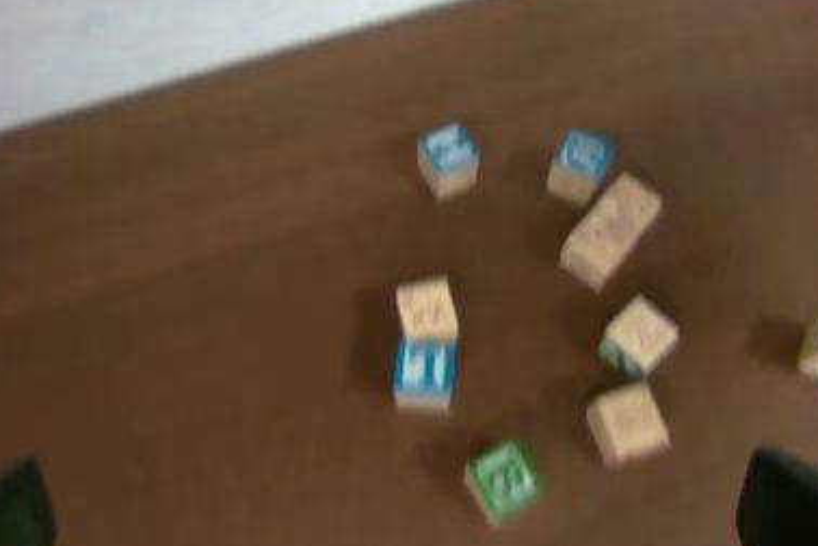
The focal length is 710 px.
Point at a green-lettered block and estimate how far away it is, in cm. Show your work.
Location: (500, 477)
Edge pixels: (487, 453), (519, 509)
Span in the image = √((519 - 487)² + (509 - 453)²) = 64 px
Real span ≈ 3.2 cm
Distance from the camera = focal length · real span / span in the image = 710 · 3.2 / 64 = 35.5 cm
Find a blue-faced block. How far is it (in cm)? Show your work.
Location: (425, 369)
Edge pixels: (421, 408), (428, 344)
Span in the image = √((428 - 421)² + (408 - 344)²) = 64 px
Real span ≈ 3.7 cm
Distance from the camera = focal length · real span / span in the image = 710 · 3.7 / 64 = 41.0 cm
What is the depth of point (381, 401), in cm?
41.3
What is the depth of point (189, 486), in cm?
39.5
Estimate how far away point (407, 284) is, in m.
0.446
